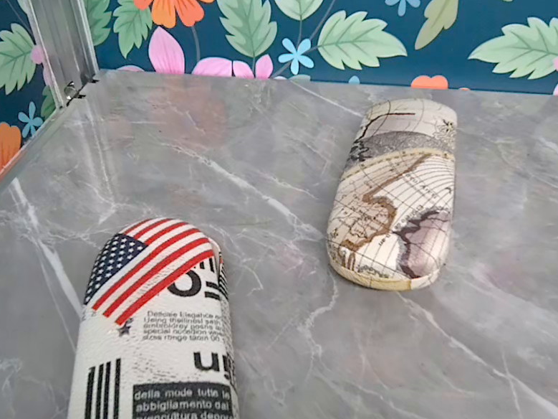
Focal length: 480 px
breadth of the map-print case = 0.058 m.
